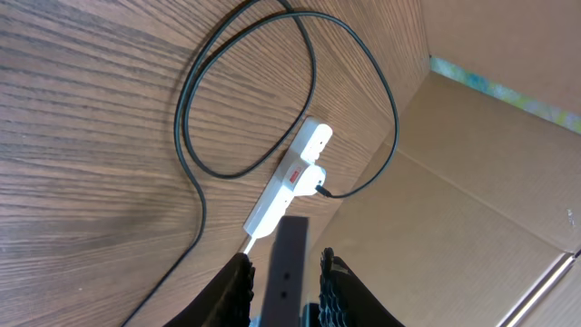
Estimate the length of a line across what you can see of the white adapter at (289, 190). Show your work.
Physical size ≈ 20.4 cm
Endpoints: (263, 236), (328, 126)
Apparent size = √((328 - 263)² + (236 - 126)²) = 128 px
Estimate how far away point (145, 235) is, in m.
0.316
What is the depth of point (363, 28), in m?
0.407
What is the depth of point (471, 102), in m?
0.677
